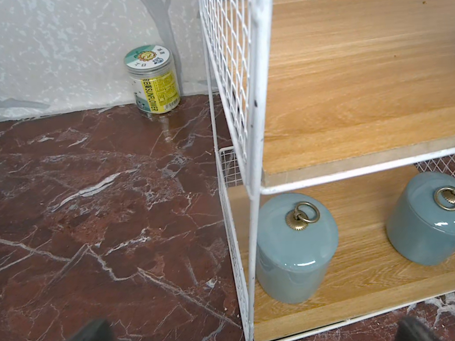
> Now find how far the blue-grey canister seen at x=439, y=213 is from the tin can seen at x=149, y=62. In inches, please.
Around 18.1 inches.
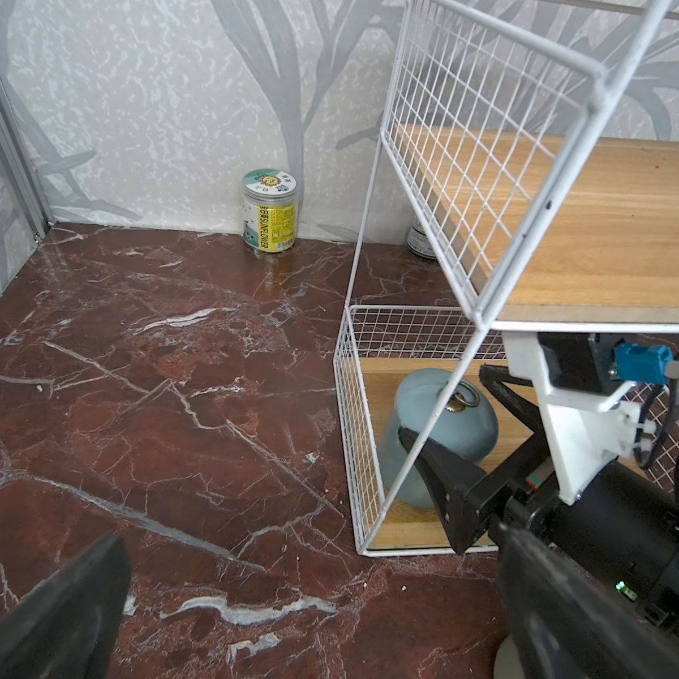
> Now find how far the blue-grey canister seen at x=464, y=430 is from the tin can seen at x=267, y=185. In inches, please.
Around 16.0 inches.
